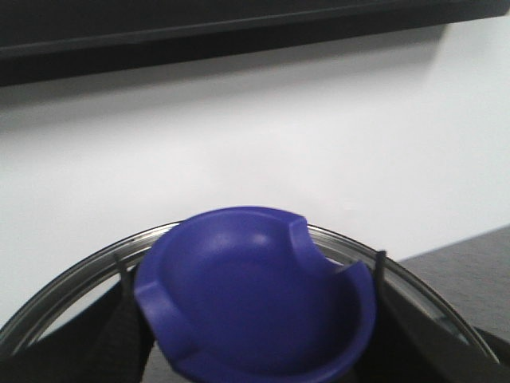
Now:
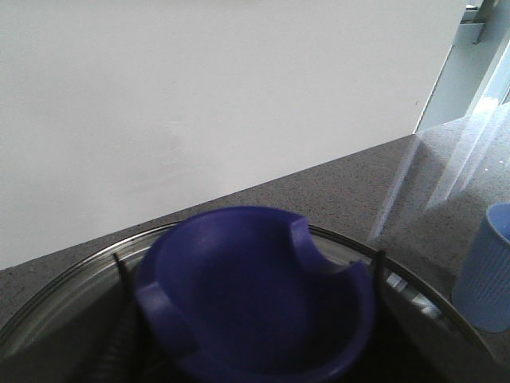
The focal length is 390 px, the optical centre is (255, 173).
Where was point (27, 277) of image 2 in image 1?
hidden
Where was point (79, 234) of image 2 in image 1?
hidden
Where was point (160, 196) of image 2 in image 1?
hidden
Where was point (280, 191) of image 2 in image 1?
[458, 258]
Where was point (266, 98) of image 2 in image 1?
[434, 169]
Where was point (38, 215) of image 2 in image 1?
hidden
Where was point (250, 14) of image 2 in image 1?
[412, 102]
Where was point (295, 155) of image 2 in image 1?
[470, 220]
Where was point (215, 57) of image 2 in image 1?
[382, 141]
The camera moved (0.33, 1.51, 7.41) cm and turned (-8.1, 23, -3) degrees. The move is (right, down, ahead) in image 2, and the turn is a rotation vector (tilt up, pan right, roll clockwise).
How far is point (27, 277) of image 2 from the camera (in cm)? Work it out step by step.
Match in image 1: hidden, so can't triangulate
Depth ≈ 34.5 cm
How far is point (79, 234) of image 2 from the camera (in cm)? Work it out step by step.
Match in image 1: hidden, so can't triangulate
Depth ≈ 39.5 cm
